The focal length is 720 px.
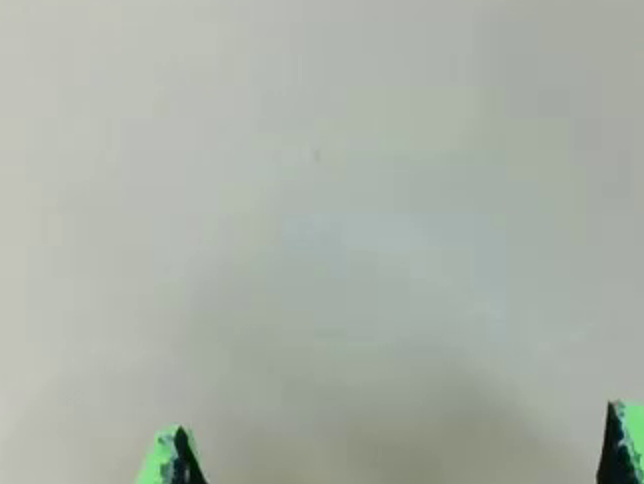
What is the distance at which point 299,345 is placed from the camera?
0.245 m

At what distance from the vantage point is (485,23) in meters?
0.264

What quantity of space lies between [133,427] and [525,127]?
17.7 cm

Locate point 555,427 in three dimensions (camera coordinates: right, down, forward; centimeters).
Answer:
(8.3, 6.6, 24.6)

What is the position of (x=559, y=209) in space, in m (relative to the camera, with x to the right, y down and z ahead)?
(0.087, -0.012, 0.257)

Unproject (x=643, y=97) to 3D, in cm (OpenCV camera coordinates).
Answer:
(12.6, -5.8, 26.5)

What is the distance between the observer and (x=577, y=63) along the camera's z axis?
0.869 feet

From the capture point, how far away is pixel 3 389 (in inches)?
9.31

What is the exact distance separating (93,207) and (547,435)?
18.0 centimetres

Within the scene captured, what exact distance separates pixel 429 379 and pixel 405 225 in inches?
2.13

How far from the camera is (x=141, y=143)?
0.822 feet

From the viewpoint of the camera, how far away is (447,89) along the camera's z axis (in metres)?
0.260

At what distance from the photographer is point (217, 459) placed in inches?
9.37

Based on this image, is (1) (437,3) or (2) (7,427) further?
(1) (437,3)

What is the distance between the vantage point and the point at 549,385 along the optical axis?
24.8 centimetres

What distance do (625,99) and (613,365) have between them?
0.340 ft

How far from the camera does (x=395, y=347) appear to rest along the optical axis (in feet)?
0.809

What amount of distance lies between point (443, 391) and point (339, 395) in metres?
0.036

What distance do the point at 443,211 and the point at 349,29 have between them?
76mm
